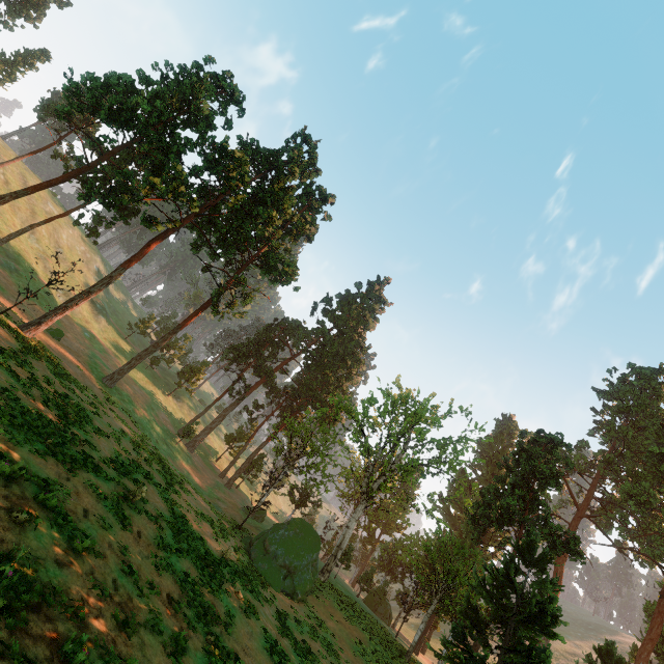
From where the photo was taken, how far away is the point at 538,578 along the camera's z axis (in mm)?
27031

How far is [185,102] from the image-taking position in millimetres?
33969

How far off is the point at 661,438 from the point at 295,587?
46.7 m

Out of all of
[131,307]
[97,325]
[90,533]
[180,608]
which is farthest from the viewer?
[131,307]

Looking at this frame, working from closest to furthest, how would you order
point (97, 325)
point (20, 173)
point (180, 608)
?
point (180, 608), point (97, 325), point (20, 173)

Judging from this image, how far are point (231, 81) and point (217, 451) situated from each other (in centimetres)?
5368

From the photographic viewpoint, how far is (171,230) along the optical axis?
32125mm

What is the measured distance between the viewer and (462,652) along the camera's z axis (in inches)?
847

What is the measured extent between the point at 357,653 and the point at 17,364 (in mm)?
29242

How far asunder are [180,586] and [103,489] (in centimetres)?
517

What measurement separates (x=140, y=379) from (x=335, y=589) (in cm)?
3842

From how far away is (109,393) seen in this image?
33.2m

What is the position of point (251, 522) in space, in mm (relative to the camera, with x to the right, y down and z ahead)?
(-8953, 21199, 36969)

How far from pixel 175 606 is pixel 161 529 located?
487 centimetres

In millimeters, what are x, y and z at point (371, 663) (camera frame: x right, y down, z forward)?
(2852, 23666, 23703)

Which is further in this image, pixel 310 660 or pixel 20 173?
pixel 20 173

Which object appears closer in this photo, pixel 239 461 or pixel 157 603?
pixel 157 603

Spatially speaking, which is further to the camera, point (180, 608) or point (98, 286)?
point (98, 286)

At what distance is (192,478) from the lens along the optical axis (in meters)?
37.1

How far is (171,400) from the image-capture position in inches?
2242

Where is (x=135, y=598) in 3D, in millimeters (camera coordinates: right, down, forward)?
(-6024, 8153, 10172)

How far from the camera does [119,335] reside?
56688 mm

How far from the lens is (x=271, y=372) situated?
52344 millimetres
